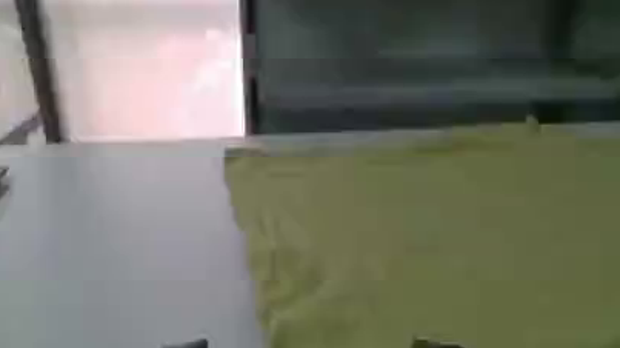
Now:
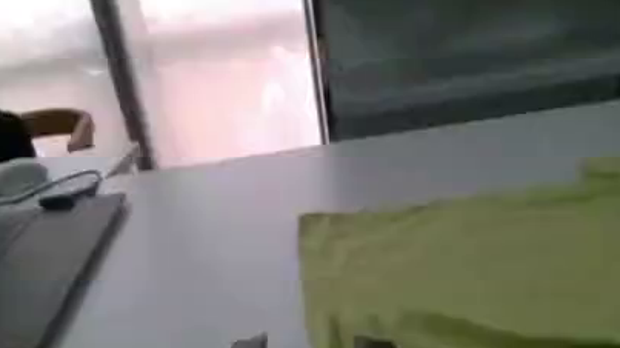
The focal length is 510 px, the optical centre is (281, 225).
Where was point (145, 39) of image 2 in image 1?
[65, 1]
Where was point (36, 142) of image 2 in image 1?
out of view
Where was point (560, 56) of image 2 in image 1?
[483, 76]
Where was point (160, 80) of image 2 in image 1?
[79, 48]
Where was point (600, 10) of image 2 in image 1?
[522, 37]
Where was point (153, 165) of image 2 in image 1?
[63, 137]
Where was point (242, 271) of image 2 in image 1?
[126, 272]
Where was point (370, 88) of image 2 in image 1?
[298, 84]
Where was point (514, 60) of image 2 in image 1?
[441, 74]
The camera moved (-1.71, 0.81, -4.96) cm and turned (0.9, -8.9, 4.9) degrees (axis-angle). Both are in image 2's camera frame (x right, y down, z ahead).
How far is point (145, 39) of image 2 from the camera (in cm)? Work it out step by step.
Same point in image 1: (65, 1)
Lens distortion: small
With the camera's turn undone = (65, 1) rotated by (-0.9, 8.9, -4.9) degrees = (138, 37)
Disparity in x = 138 - 145 = -7 px, too small to triangulate
Depth ≈ 176.3 cm
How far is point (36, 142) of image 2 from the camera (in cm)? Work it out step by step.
Same point in image 1: out of view, so can't triangulate
Depth ≈ 181.6 cm
